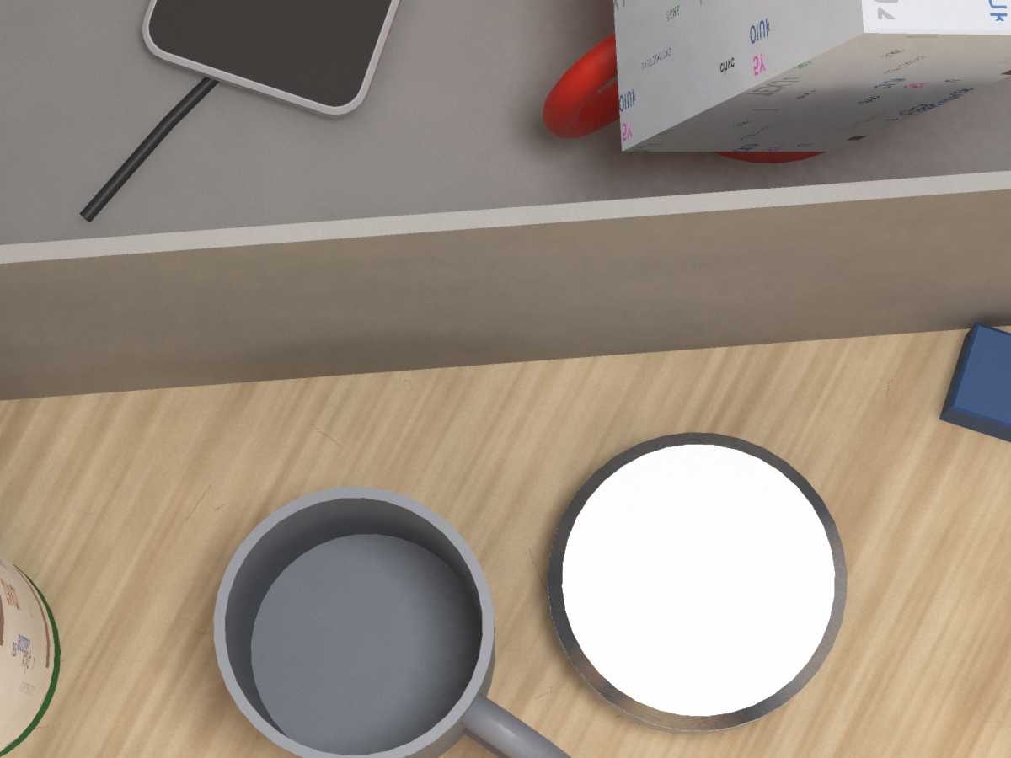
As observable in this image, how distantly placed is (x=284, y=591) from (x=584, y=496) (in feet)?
0.31

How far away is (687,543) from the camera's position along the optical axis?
3.329 ft

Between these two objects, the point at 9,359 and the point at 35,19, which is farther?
the point at 35,19

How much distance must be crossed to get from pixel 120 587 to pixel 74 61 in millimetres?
157

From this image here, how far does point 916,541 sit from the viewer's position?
1050mm

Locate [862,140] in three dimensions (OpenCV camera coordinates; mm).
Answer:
(106, -71, 1064)

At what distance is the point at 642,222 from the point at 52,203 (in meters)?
0.27

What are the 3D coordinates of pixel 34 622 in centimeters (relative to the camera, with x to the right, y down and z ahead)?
(-13.0, 6.8, 99.3)

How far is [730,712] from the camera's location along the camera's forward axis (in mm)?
1008

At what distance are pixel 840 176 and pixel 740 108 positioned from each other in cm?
19.0

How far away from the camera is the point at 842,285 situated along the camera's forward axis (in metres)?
0.96

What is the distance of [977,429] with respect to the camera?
104.9 centimetres

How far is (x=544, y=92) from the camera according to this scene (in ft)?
3.50

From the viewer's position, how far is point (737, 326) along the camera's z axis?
1020 mm

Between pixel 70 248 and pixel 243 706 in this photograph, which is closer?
pixel 70 248

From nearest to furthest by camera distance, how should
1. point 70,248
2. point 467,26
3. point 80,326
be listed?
point 70,248
point 80,326
point 467,26

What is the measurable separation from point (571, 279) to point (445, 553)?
12.3 cm

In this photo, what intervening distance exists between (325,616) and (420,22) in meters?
0.18

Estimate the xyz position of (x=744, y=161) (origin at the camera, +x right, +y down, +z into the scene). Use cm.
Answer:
(7.1, -6.5, 106.3)

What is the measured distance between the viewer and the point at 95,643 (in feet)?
3.43

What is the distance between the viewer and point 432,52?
42.04 inches

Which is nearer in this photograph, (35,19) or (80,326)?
(80,326)

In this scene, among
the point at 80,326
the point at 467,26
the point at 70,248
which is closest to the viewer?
the point at 70,248
